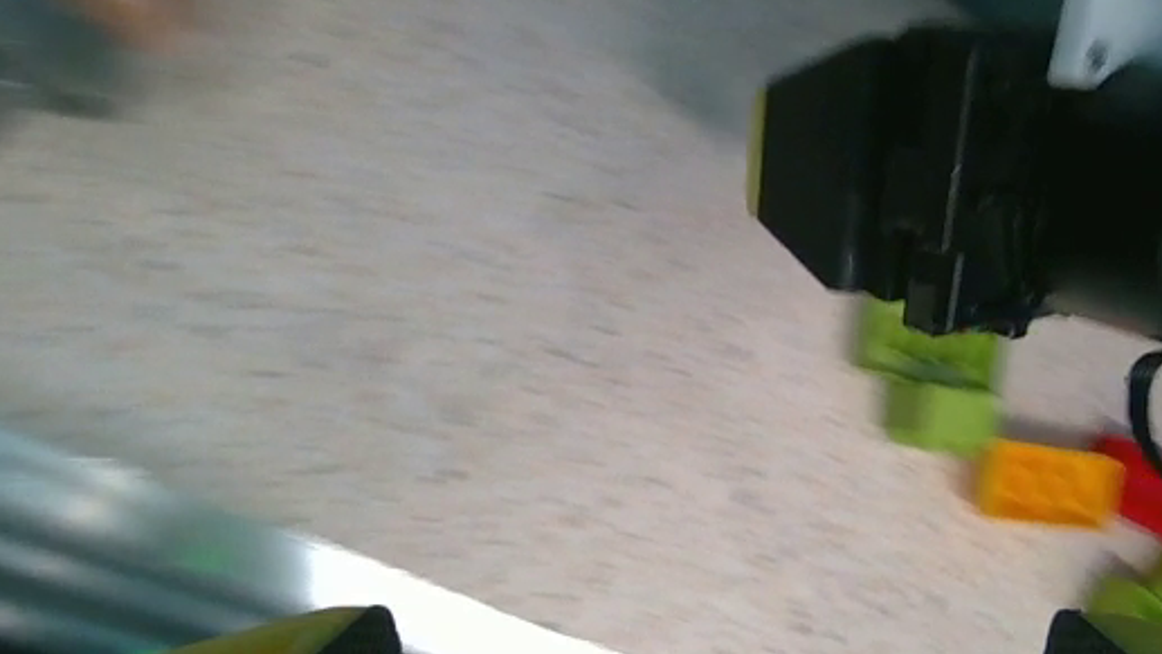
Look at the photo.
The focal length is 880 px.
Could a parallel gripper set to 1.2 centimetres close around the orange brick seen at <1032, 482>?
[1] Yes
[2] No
2
